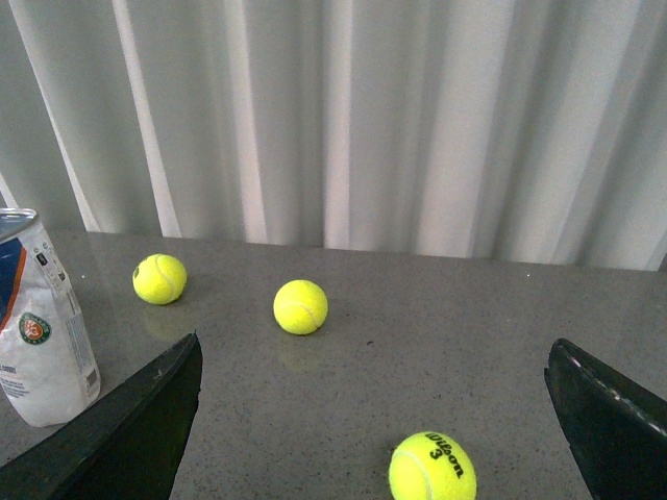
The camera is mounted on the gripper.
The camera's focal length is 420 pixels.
Query: Before grasping the can at (41, 326), should you move the gripper right? Yes or no?
Result: no
Query: With 30 centimetres more along my pointing direction, would I still be short of the can at (41, 326)? Yes or no?
Result: no
